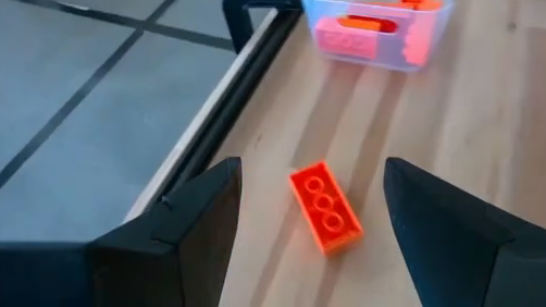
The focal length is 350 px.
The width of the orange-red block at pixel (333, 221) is 3.3 centimetres.
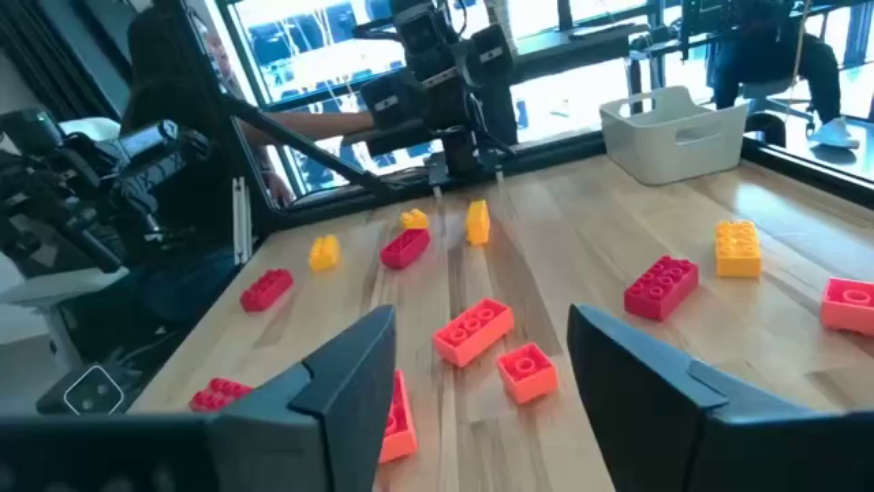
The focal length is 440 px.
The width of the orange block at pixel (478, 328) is 3.6 centimetres.
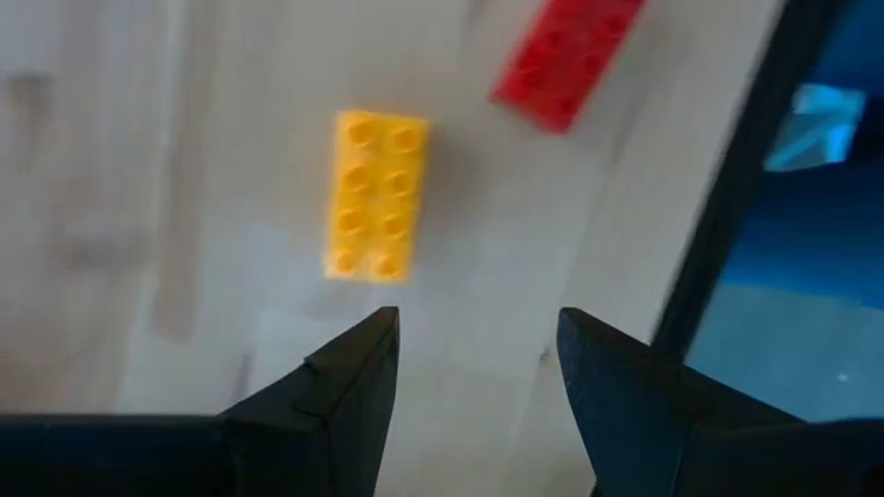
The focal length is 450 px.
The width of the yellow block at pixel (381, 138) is 3.3 centimetres.
